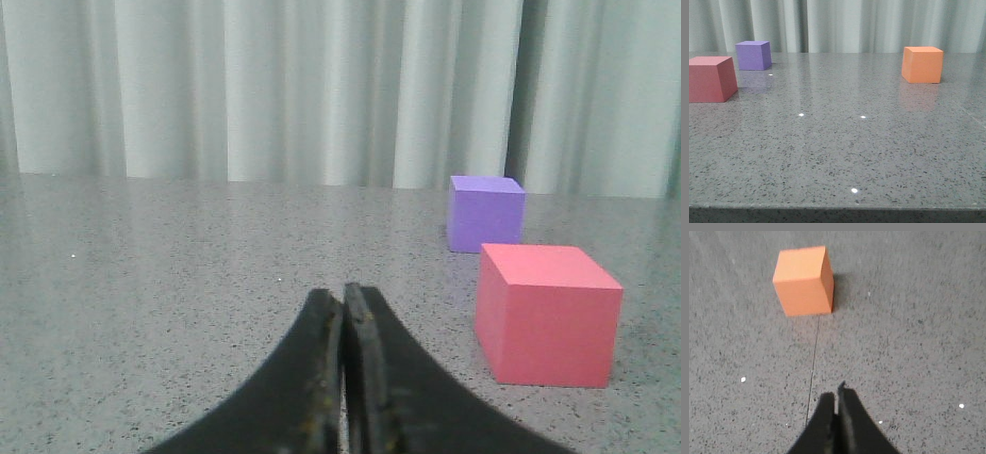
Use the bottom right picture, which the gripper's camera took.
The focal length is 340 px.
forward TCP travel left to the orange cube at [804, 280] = 286 mm
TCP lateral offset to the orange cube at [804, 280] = 38 mm to the left
